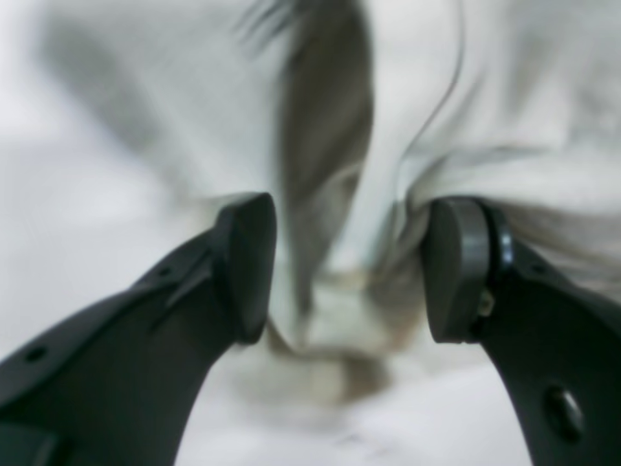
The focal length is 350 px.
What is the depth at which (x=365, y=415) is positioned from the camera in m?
0.184

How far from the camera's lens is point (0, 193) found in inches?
6.74

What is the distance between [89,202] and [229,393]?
11.4 centimetres

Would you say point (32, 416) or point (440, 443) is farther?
point (440, 443)

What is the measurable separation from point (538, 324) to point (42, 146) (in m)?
0.192

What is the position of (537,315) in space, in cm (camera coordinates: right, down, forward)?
(4.7, 1.7, 6.7)

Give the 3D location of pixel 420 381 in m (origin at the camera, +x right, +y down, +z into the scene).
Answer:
(0.055, 0.075, 0.170)

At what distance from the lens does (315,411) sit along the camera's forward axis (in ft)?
0.614

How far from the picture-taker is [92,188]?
165mm

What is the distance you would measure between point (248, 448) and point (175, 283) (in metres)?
0.166

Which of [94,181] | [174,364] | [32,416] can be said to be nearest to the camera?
[32,416]

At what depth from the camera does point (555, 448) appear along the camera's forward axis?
6.3cm

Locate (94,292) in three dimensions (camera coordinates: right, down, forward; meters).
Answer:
(-0.101, 0.028, 0.180)

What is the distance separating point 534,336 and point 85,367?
8.3cm

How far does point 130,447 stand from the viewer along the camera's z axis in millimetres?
69

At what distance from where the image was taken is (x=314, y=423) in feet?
0.624

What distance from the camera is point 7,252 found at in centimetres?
18.1

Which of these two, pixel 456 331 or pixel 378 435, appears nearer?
pixel 456 331

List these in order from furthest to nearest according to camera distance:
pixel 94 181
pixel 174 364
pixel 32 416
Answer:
pixel 94 181, pixel 174 364, pixel 32 416

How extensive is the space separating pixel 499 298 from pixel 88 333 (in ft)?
0.269

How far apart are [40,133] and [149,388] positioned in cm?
13.8

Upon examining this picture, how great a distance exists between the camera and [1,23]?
0.147 meters
